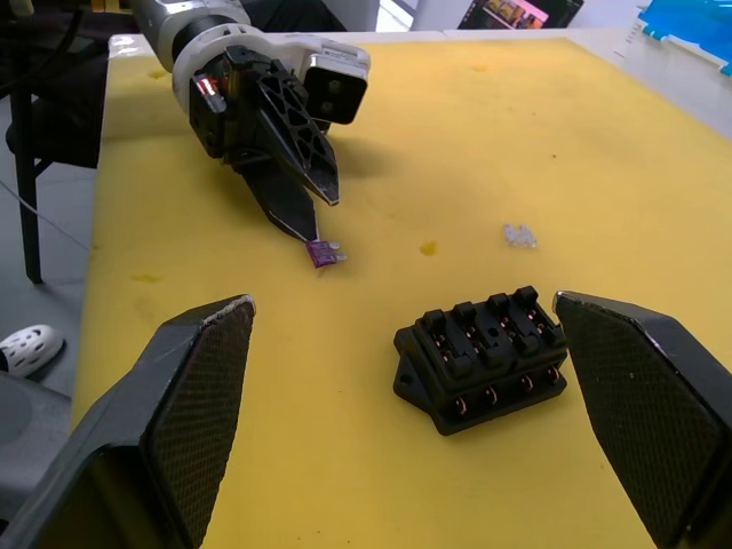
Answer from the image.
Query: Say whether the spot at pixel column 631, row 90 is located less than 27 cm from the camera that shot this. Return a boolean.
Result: false
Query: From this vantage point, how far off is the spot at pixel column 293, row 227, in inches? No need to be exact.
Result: 10 in
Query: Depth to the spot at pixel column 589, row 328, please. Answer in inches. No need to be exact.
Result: 4 in
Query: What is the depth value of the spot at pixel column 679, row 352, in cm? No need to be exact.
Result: 7 cm
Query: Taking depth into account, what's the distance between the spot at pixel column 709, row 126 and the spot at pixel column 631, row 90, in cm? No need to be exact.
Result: 9 cm
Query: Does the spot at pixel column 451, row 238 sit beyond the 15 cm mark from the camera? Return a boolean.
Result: true
